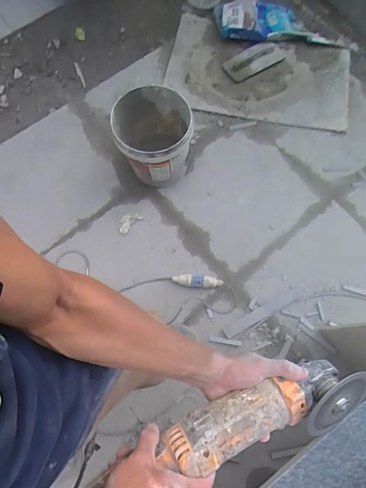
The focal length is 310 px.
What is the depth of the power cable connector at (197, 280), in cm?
122.6
